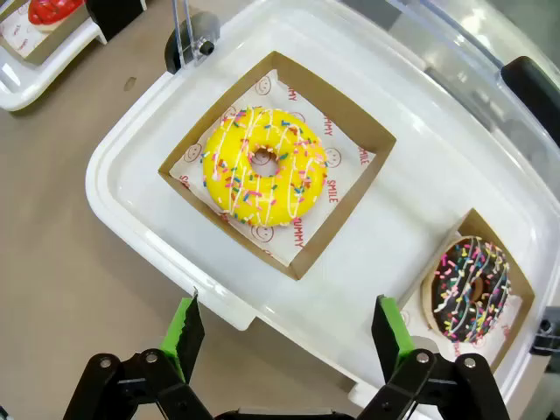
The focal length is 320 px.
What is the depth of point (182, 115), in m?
0.245
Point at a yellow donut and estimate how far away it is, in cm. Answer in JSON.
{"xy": [259, 200], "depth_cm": 21.8}
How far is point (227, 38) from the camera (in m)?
0.253
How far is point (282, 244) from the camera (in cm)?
24.2
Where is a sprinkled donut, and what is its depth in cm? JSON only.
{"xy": [467, 290], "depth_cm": 22.4}
